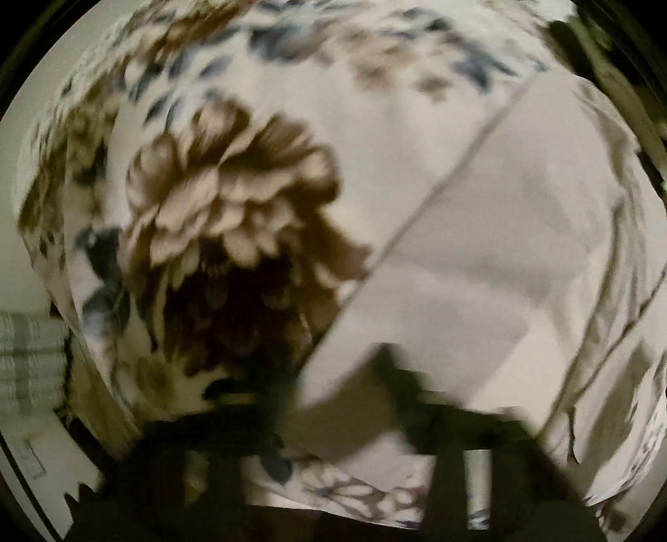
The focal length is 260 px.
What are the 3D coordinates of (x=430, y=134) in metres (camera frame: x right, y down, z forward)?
(0.044, -0.068, 0.096)

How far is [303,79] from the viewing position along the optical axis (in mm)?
97

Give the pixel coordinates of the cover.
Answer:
(234, 200)

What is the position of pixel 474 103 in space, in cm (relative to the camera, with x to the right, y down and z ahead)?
(7.3, -9.4, 9.4)

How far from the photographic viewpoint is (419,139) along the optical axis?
97mm

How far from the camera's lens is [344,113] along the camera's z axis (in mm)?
100

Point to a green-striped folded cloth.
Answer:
[29,359]

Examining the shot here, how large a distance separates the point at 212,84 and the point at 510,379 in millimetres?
218

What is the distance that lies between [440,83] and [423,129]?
0.039 m

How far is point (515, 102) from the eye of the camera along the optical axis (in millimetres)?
95

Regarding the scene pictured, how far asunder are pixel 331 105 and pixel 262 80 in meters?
0.043

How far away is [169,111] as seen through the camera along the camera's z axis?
0.101 meters

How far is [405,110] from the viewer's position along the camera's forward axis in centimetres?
9.5

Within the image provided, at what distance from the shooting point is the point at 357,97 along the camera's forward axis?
0.097 meters

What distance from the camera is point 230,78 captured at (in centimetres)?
9.8

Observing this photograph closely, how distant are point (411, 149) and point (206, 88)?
116 mm
